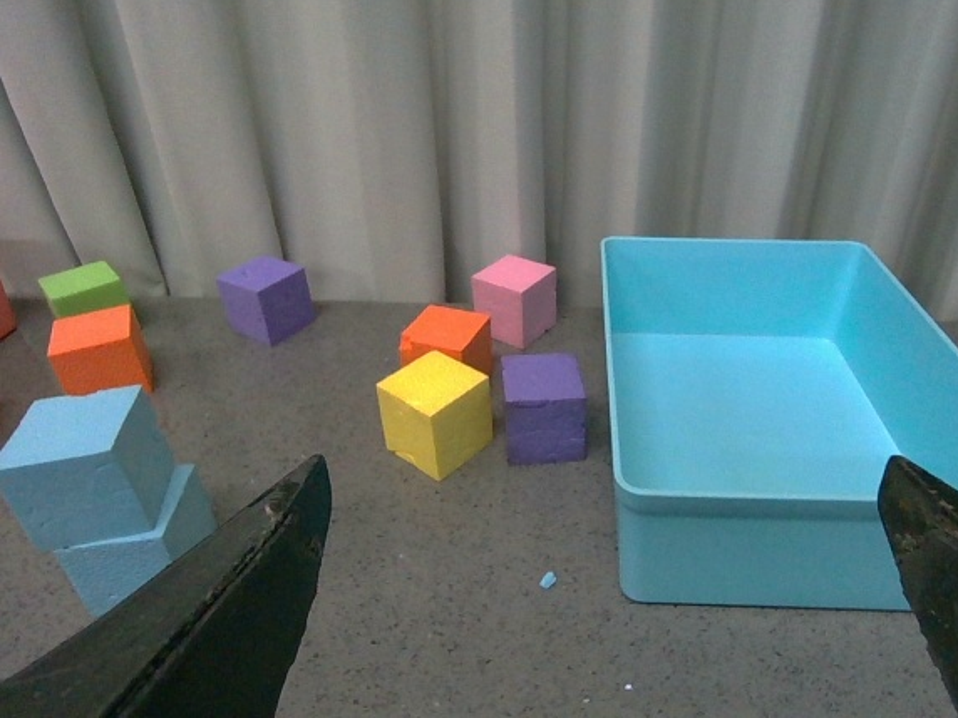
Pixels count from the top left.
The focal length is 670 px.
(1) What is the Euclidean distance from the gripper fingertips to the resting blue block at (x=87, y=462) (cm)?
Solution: ~33.1 centimetres
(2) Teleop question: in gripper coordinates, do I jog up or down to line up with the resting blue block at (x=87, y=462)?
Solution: down
